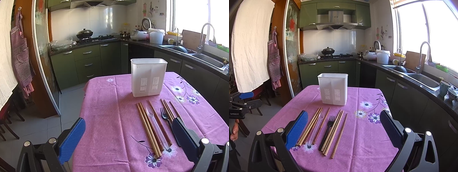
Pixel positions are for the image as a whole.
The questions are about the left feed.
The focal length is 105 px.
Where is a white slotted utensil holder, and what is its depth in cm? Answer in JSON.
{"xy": [148, 78], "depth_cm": 41.2}
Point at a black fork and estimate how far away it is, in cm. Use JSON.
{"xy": [165, 117], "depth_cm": 35.6}
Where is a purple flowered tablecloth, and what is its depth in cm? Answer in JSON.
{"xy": [112, 123], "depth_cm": 34.0}
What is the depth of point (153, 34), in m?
1.273
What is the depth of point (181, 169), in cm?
19.1
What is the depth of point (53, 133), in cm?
97.8
